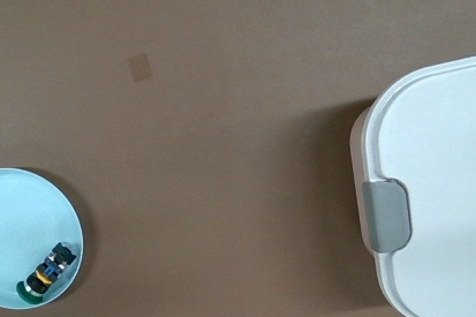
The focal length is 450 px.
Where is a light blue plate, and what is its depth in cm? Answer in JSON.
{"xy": [5, 219], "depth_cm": 57.9}
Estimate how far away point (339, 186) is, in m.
0.540
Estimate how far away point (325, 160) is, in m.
0.535
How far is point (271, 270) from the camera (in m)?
0.565
